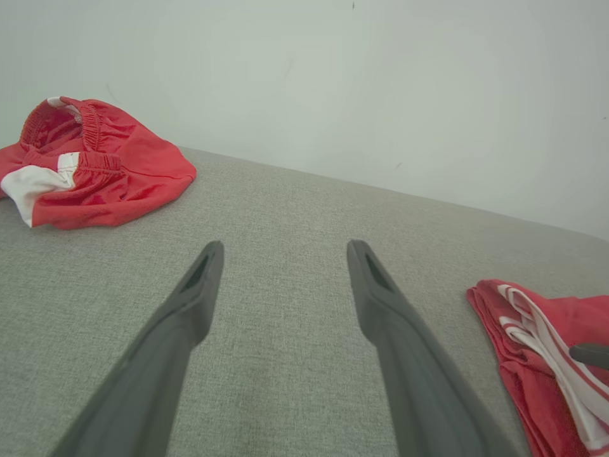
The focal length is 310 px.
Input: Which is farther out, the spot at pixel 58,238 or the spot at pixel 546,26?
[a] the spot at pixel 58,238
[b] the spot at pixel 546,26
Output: b
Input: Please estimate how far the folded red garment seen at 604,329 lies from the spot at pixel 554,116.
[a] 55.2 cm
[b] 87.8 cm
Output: a
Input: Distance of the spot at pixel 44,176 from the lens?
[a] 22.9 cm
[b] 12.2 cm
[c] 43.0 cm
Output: a
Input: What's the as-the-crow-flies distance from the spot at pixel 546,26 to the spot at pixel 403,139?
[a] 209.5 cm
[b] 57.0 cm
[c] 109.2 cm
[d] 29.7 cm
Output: d
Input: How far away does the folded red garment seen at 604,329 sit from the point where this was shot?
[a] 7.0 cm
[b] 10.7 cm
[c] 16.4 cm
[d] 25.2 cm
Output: d
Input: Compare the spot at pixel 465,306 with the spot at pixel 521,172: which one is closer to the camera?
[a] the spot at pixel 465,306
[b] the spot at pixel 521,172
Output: a
